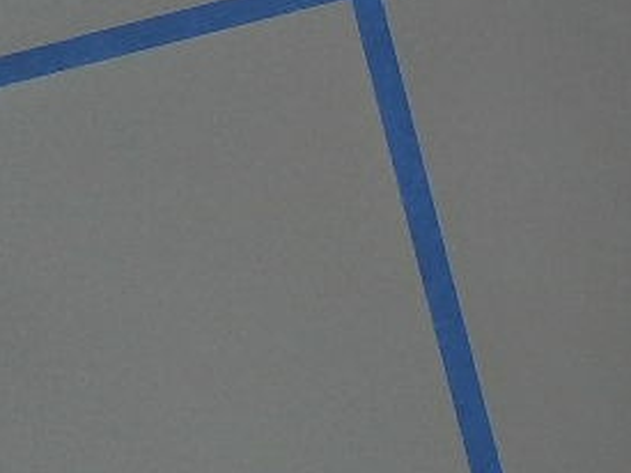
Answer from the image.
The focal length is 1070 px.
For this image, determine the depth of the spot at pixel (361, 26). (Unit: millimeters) 355 millimeters
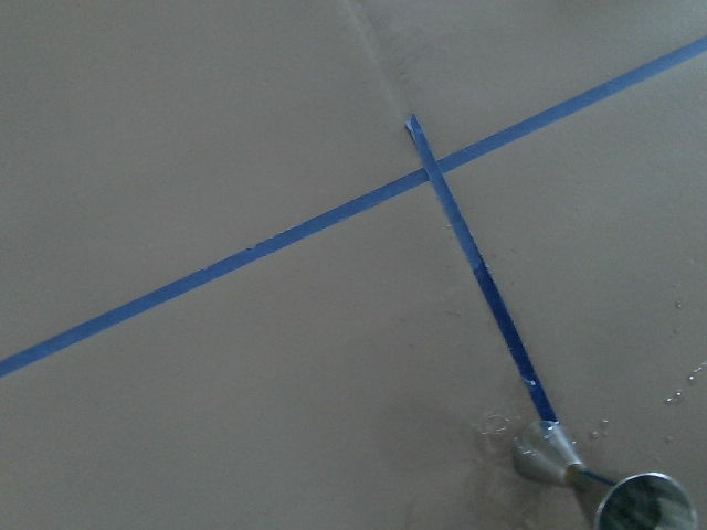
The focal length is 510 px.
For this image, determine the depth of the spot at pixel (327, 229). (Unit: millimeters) 349 millimeters
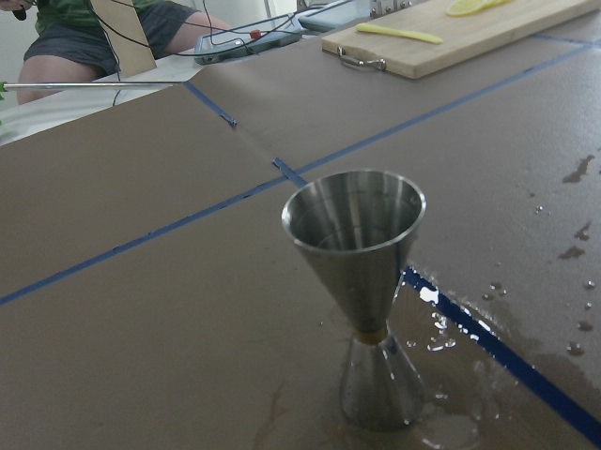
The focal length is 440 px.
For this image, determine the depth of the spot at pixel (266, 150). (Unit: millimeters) 452 millimeters
